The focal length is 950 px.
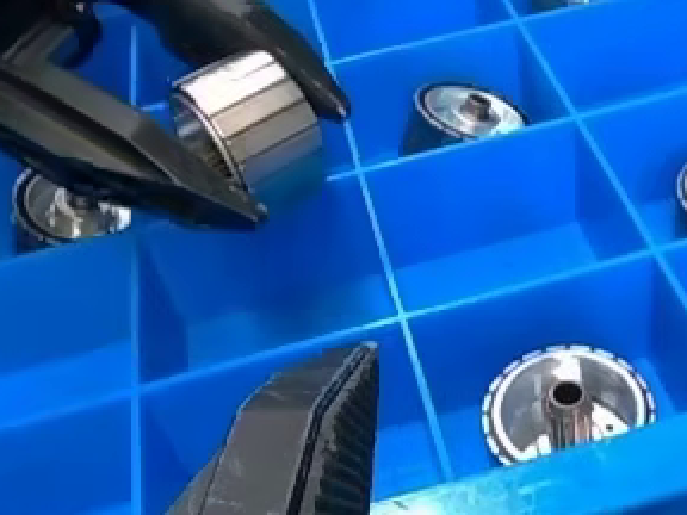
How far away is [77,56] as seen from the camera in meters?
0.247

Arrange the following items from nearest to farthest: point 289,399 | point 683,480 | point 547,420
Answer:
point 289,399 < point 683,480 < point 547,420

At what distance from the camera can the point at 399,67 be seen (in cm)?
26.5

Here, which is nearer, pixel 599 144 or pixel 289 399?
pixel 289 399

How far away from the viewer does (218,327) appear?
0.236m

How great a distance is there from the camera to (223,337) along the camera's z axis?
235 mm

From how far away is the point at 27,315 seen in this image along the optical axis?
23.5 centimetres

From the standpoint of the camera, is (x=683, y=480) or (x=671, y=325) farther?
(x=671, y=325)

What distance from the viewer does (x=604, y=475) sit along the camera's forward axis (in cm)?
13.4

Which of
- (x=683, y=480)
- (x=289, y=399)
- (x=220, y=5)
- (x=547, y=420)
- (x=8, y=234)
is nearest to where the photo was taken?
(x=289, y=399)

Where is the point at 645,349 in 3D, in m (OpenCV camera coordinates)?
(0.067, 0.020, 0.201)

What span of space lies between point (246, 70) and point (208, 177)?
0.082ft

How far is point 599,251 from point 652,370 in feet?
0.131

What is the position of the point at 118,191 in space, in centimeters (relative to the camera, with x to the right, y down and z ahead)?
(-4.7, -1.4, 20.4)

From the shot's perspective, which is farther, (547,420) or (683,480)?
(547,420)

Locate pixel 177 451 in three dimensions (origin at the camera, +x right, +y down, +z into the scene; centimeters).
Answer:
(-3.4, 4.0, 19.8)

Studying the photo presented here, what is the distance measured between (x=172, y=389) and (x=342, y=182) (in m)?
0.067

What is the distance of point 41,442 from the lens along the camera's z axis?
19.2 centimetres

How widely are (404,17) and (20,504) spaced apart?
0.187m

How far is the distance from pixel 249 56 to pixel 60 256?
0.220 ft

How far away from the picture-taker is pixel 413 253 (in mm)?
241

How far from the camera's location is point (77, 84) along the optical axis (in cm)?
20.0
